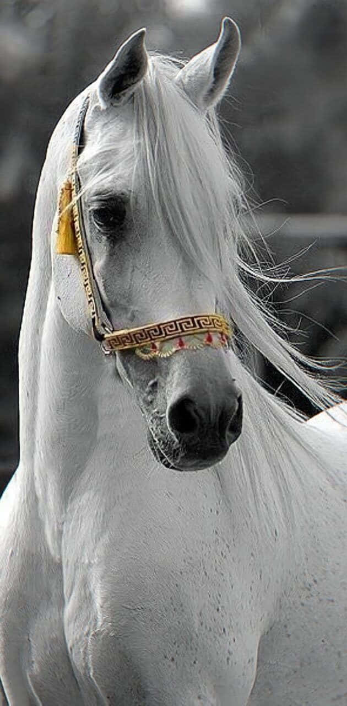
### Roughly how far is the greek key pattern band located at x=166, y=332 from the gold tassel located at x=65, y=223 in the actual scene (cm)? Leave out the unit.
25

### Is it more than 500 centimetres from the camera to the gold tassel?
no

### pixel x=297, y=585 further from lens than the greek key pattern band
yes

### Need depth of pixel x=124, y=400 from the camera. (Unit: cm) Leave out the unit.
227

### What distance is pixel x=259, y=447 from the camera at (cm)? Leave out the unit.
240

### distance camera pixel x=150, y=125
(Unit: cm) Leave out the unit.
210

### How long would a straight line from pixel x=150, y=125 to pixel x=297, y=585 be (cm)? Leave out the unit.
77

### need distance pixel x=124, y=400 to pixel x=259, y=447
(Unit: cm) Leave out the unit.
25

